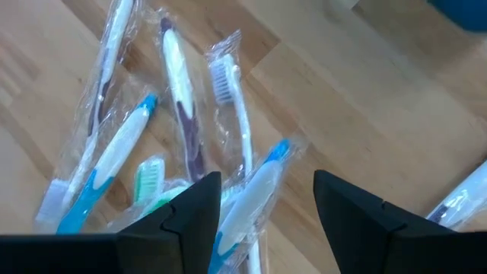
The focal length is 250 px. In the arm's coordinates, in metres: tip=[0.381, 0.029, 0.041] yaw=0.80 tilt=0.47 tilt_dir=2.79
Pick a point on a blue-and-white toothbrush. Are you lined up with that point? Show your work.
Blue-and-white toothbrush: at (237, 225)
Where the gripper would land: (274, 176)
Gap right in the picture ≈ -0.019 m
Gap up in the picture ≈ -0.025 m
Picture right, in the arm's axes = (cos(yaw), sin(yaw)) = (cos(0.80), sin(0.80)) = (0.697, 0.717)
Picture up, in the arm's axes = (-sin(yaw), cos(yaw)) = (-0.717, 0.697)
Move = gap right × picture right + gap up × picture up = -0.019 × (0.697, 0.717) + (-0.025) × (-0.717, 0.697) = (0.005, -0.031) m
Goal = tip + move = (0.381, 0.029) + (0.005, -0.031) = (0.386, -0.002) m
Distance to move = √(0.005² + (-0.031)²) = 0.031 m
Lined up (within 0.02 m)? 0.031 ≥ 0.02, so no
